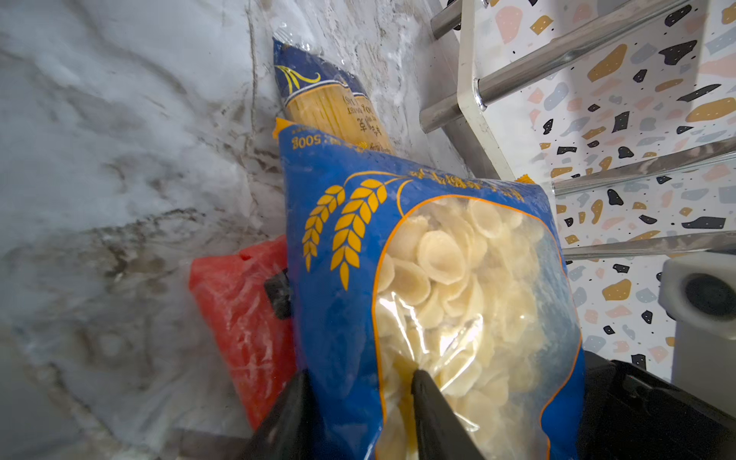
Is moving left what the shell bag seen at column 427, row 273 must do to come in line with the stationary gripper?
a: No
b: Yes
b
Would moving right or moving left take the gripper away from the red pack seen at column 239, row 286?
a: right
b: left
a
